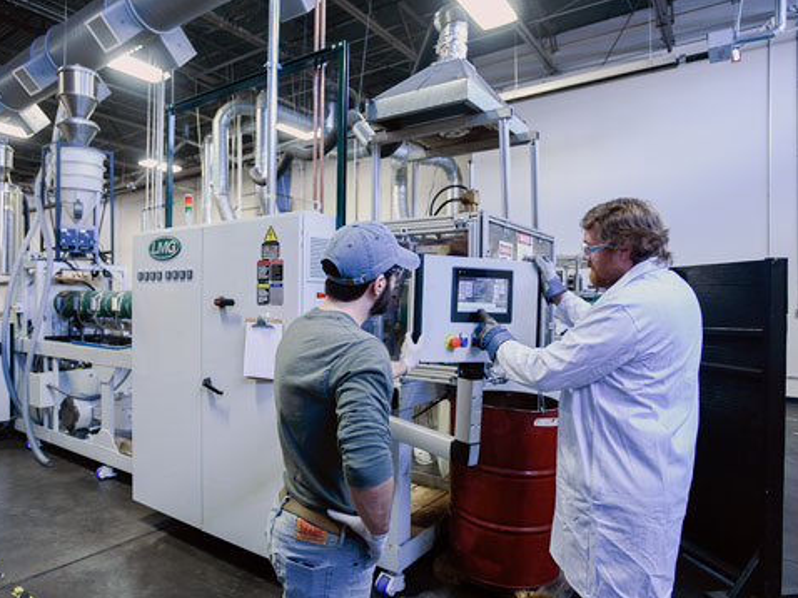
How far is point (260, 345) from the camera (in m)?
1.967
